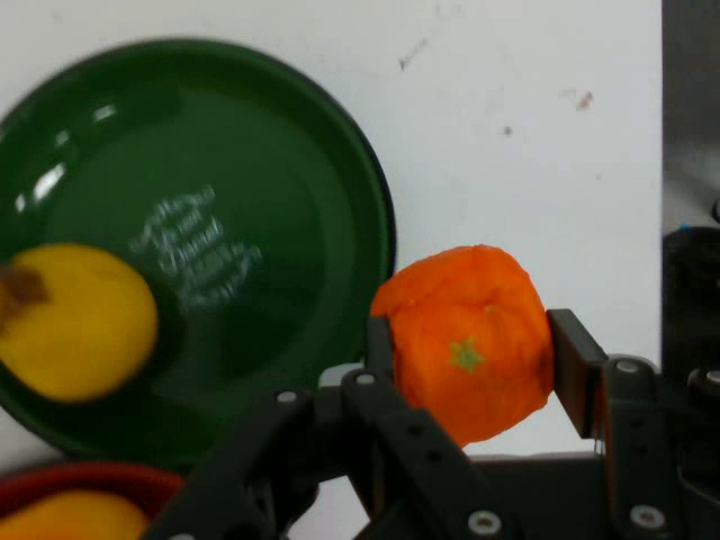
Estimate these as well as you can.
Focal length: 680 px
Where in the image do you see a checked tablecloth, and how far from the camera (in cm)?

I can't see the checked tablecloth here.

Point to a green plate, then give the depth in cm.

<281, 168>, 38.7 centimetres

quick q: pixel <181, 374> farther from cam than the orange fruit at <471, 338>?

Yep.

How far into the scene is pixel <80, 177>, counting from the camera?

38.6 centimetres.

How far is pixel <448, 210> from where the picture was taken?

39.0 centimetres.

